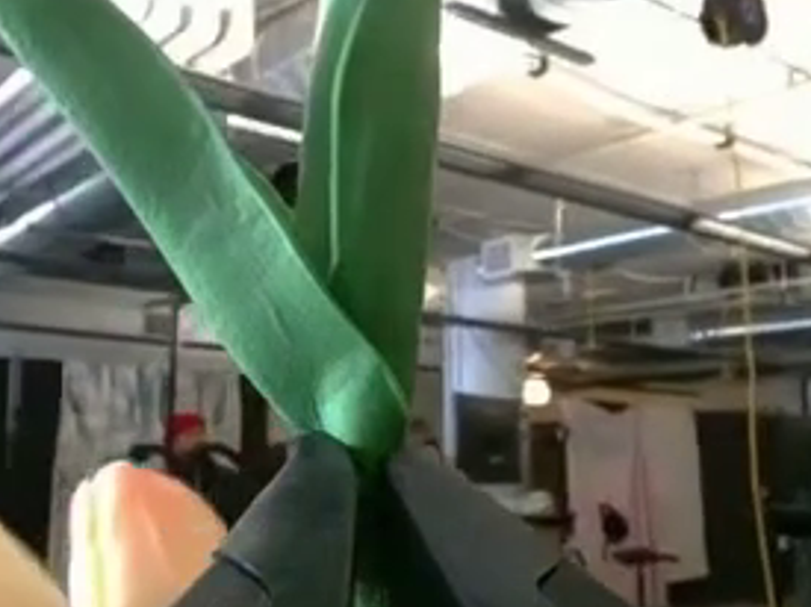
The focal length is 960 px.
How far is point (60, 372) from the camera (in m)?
5.677
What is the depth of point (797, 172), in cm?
511.3
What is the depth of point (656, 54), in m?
4.132
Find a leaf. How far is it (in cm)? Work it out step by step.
Location: (219, 225)
Opposite edges: (102, 163), (193, 97)
Span in pixels = sqrt((193 - 102)^2 + (163 - 97)^2) = 112 px
Real span ≈ 1.3 cm
Depth = focal length * real span / span in pixels = 960 * 1.3 / 112 = 11.1 cm
